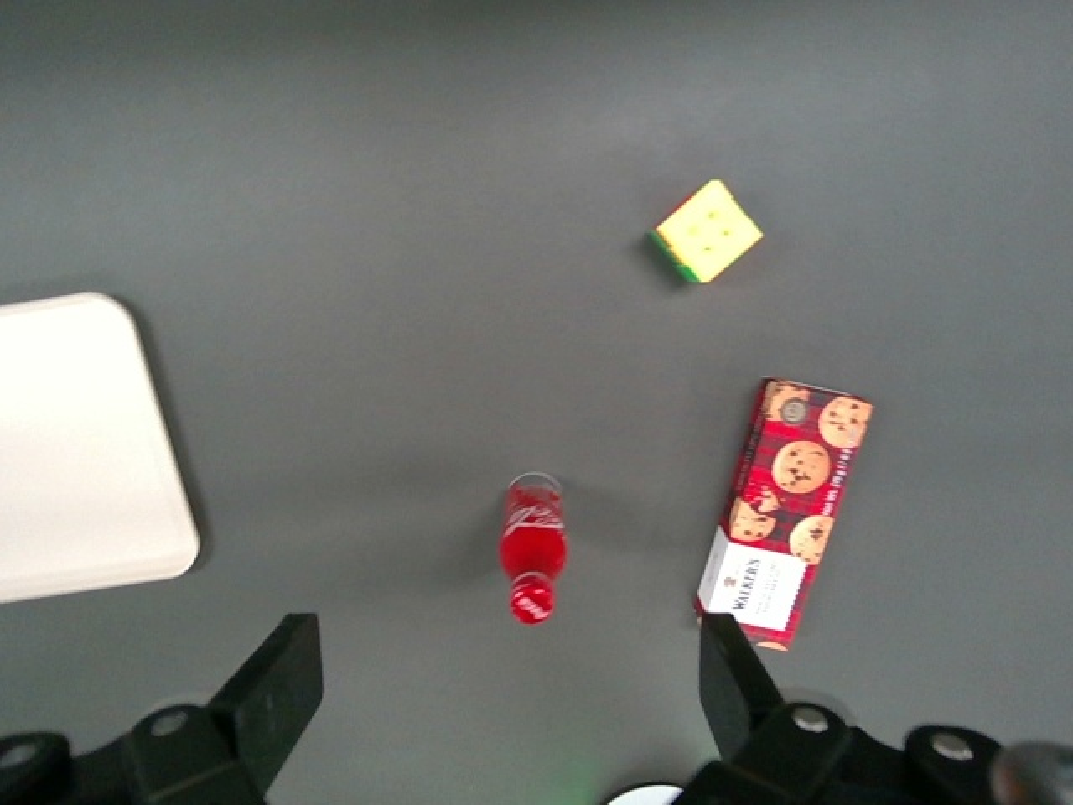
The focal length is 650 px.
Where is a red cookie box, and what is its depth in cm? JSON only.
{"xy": [807, 431], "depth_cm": 54.4}
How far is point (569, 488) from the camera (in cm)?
59.7
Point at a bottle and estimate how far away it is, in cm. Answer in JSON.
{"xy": [533, 535], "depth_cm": 47.6}
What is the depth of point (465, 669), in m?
0.640
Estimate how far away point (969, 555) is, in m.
0.611
